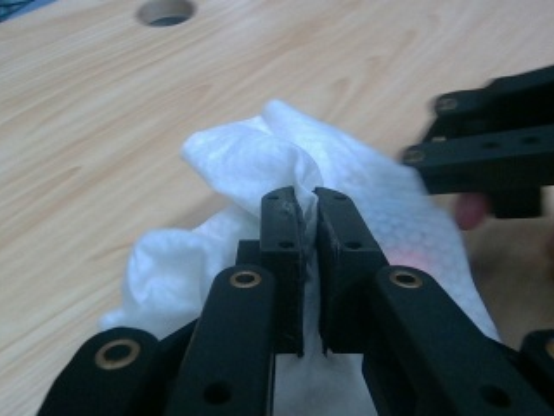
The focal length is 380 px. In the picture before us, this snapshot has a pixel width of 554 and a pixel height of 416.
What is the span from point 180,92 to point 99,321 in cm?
15.4

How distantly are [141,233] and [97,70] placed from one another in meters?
0.147

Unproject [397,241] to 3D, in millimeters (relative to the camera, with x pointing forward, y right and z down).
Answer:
(108, 34, 10)

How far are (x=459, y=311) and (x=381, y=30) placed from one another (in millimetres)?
281

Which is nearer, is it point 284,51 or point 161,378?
point 161,378

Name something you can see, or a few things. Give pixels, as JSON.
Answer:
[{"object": "wipe", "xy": [248, 156]}]

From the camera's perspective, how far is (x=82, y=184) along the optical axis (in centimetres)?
20.1

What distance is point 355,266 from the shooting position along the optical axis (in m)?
0.075

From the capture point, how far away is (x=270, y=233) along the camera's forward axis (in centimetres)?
8.1

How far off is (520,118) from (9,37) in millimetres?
347

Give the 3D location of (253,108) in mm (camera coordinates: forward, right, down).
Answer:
(237, -15, -63)

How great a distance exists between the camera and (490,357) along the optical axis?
0.171 feet

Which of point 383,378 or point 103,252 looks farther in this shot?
point 103,252

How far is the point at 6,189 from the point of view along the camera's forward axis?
198mm

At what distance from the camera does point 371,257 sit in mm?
75

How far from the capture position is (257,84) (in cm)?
25.2

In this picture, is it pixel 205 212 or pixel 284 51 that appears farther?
pixel 284 51

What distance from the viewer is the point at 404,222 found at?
0.363ft
